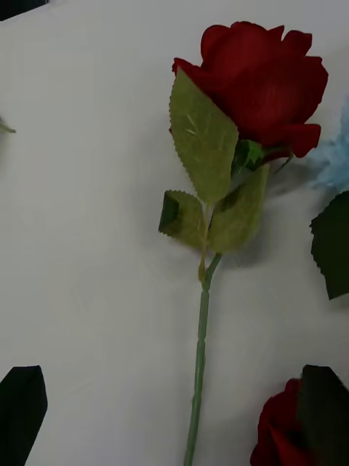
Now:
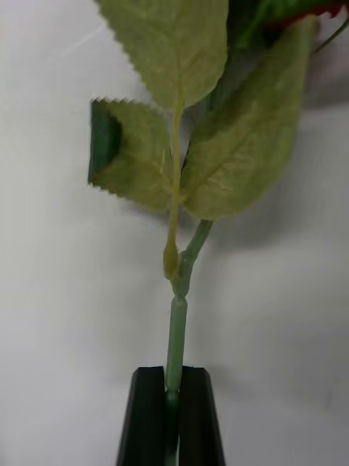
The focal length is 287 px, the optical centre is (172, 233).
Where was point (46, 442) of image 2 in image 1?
out of view
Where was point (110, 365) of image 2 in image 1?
out of view
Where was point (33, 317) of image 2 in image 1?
out of view
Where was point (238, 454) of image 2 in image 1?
out of view
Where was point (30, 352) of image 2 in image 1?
out of view
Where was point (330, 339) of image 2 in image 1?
out of view
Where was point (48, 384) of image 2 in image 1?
out of view
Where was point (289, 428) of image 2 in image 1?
out of view
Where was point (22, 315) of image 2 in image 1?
out of view
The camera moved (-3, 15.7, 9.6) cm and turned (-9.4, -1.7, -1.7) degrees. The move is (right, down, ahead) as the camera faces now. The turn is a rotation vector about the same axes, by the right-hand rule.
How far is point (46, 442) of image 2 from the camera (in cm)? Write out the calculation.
In image 1: out of view, so can't triangulate
Depth: about 12.4 cm
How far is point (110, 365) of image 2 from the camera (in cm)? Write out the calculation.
In image 1: out of view, so can't triangulate
Depth: about 11.9 cm
